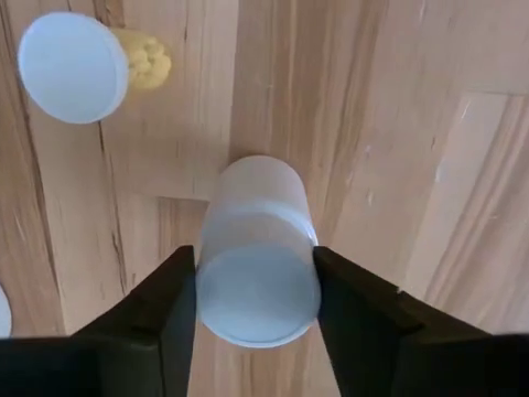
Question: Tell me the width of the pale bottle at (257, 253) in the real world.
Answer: about 30 millimeters

